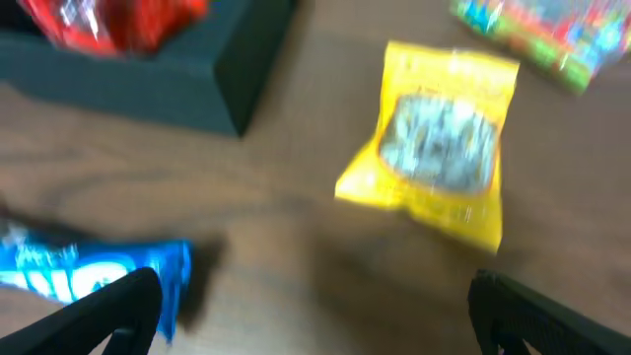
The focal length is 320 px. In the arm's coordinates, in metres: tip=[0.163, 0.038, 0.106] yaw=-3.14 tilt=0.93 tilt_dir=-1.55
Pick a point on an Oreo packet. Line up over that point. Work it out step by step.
Oreo packet: at (62, 272)
Spot straight below the gripper: (317, 322)
Error right in the picture: about -0.139 m
Error up in the picture: about 0.020 m
Picture right, in the arm's axes = (cos(yaw), sin(yaw)) = (cos(-3.14), sin(-3.14)) = (-1.000, -0.002)
Picture up, in the arm's axes = (-sin(yaw), cos(yaw)) = (0.002, -1.000)
Move = error right * picture right + error up * picture up = -0.139 * (-1.000, -0.002) + 0.020 * (0.002, -1.000) = (0.139, -0.020) m
New position = tip + move = (0.163, 0.038) + (0.139, -0.020) = (0.302, 0.018) m
Distance to move = sqrt(0.139^2 + (-0.020)^2) = 0.140 m
Lined up already (within 0.02 m)? 0.140 >= 0.02, so no
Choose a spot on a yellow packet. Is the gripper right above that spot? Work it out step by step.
Yellow packet: at (424, 171)
Spot straight below the gripper: (317, 322)
Error right in the picture: about 0.072 m
Error up in the picture: about 0.092 m
Picture right, in the arm's axes = (cos(yaw), sin(yaw)) = (cos(-3.14), sin(-3.14)) = (-1.000, -0.002)
Picture up, in the arm's axes = (-sin(yaw), cos(yaw)) = (0.002, -1.000)
Move = error right * picture right + error up * picture up = 0.072 * (-1.000, -0.002) + 0.092 * (0.002, -1.000) = (-0.072, -0.092) m
New position = tip + move = (0.163, 0.038) + (-0.072, -0.092) = (0.091, -0.054) m
Distance to move = sqrt((-0.072)^2 + (-0.092)^2) = 0.117 m
Lined up (within 0.02 m)? 0.117 >= 0.02, so no
